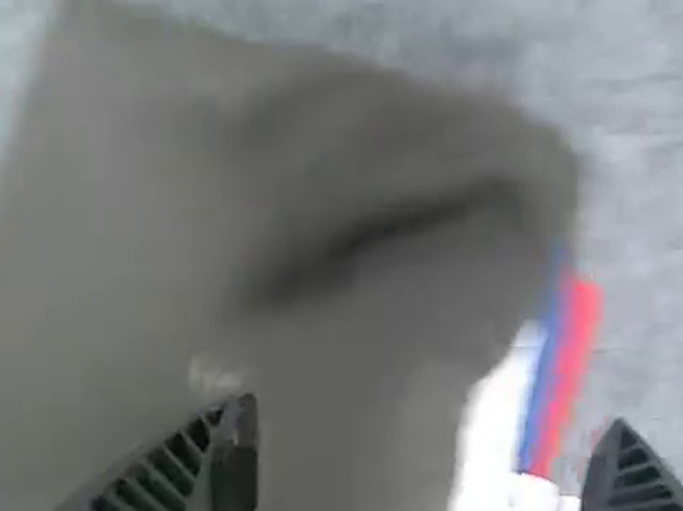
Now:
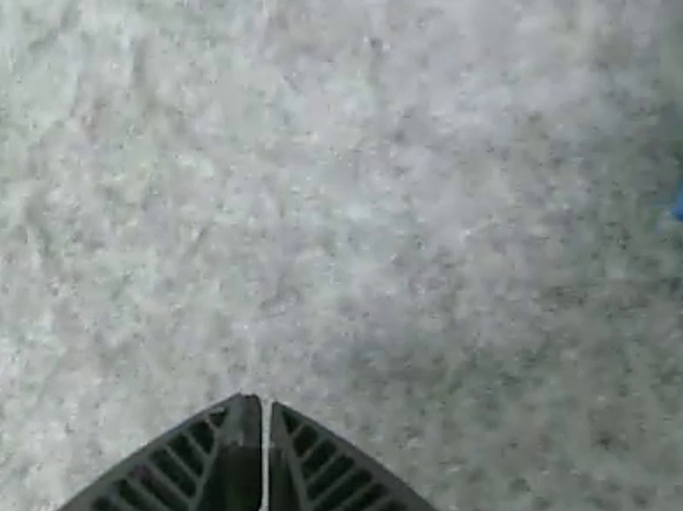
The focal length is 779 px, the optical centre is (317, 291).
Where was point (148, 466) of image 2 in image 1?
on the gripper
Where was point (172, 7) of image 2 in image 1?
out of view
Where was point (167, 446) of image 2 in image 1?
on the gripper
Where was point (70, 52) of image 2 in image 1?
out of view
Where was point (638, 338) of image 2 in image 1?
out of view
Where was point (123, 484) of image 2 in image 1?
on the gripper
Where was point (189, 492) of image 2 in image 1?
on the gripper
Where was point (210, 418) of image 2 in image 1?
on the gripper
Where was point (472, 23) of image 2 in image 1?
out of view
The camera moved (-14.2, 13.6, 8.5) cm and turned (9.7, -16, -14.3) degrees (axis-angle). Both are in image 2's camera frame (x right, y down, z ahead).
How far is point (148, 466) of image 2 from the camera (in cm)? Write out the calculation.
Match in image 1: it moves with the camera, so can't triangulate
Depth ≈ 10.9 cm
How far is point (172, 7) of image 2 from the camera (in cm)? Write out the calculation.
Match in image 1: out of view, so can't triangulate
Depth ≈ 19.9 cm
